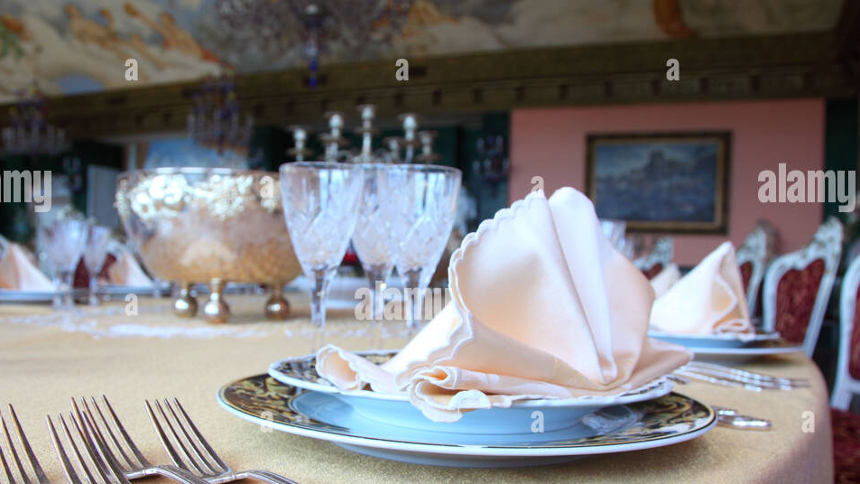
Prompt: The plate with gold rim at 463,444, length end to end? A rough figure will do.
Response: I'd say 268 millimetres.

